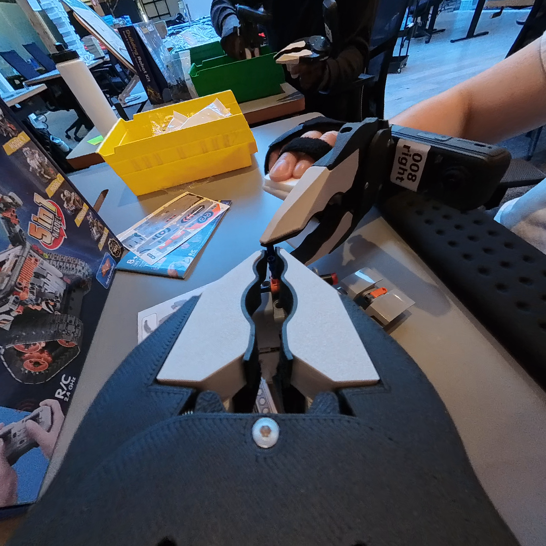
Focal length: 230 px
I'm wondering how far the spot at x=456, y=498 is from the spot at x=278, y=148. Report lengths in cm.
23.4 centimetres
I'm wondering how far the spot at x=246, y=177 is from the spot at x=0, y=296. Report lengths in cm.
40.4 centimetres
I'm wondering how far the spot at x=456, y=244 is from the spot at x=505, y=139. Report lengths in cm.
21.9 centimetres
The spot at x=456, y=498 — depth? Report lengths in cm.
4.3 centimetres
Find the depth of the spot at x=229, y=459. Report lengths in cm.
4.6 centimetres
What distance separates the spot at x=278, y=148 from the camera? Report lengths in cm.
21.3 centimetres
